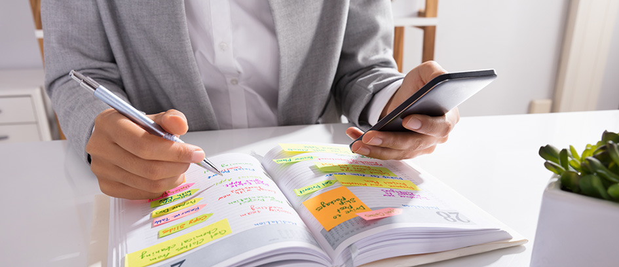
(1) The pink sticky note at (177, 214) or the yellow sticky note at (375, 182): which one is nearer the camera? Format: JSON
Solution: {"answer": "pink sticky note"}
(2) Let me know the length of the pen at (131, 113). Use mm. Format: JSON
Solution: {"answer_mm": 144}
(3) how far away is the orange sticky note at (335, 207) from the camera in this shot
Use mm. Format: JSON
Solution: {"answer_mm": 338}
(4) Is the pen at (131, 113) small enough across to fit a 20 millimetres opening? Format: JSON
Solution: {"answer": true}
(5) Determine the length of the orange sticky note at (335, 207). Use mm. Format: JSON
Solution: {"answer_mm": 43}
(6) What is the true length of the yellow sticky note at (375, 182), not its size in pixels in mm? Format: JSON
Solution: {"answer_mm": 75}
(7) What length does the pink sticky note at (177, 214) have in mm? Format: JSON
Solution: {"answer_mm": 42}
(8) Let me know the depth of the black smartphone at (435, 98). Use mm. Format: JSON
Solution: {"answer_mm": 383}
